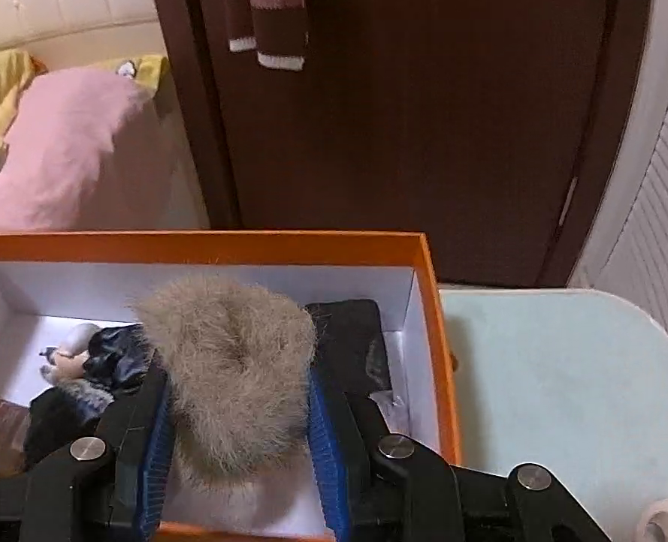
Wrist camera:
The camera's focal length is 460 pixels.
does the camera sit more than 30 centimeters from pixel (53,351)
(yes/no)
no
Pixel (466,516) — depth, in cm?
7.2 centimeters
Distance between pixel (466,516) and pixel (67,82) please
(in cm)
82.9 centimeters
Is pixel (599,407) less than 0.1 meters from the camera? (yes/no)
no
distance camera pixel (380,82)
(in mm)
709 millimeters
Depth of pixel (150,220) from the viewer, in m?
0.735 meters
